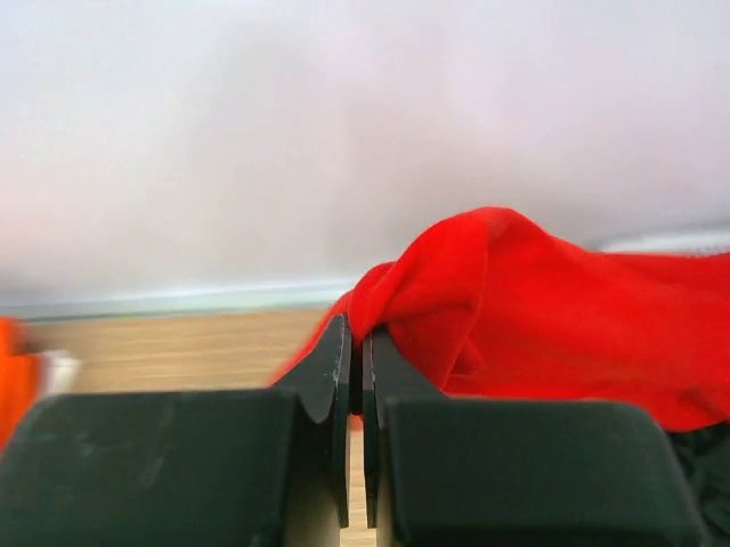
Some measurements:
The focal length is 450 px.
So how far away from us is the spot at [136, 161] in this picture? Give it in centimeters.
43.8cm
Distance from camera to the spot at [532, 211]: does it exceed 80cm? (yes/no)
no
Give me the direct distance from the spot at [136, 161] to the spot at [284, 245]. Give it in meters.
0.195m
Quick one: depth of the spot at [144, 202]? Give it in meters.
0.495m
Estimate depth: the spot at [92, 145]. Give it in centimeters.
42.0cm
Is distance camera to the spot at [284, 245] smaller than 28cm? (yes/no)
no
